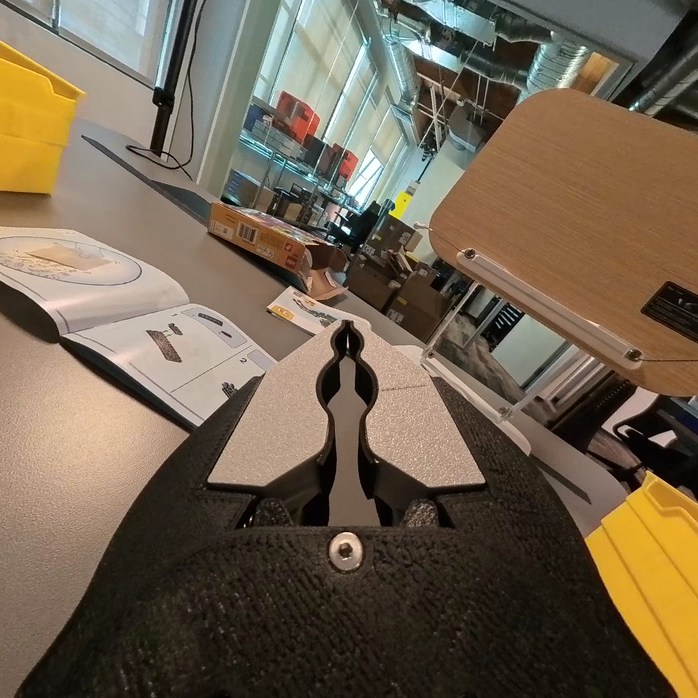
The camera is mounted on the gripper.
The open instruction booklet seen at (x=124, y=313) from the grey table seen at (x=75, y=434), distance?
Answer: 10.2 cm
Of the point at (x=629, y=116) and the grey table seen at (x=75, y=434), which one is farther from the camera?
Answer: the point at (x=629, y=116)
I'd like the distance from the camera to the point at (x=445, y=407).
Answer: 8.4 cm
Depth to the open instruction booklet seen at (x=124, y=313), please.
Answer: 21.1 cm
Which one is more in the foreground, the point at (x=565, y=33) or the point at (x=44, y=228)?
Answer: the point at (x=44, y=228)
In the actual world, the point at (x=672, y=149) is how far from the point at (x=269, y=128)?
Answer: 375.6 cm
Say whether the point at (x=269, y=128) is located less than 200 cm from the camera that shot this. (yes/no)
Answer: no
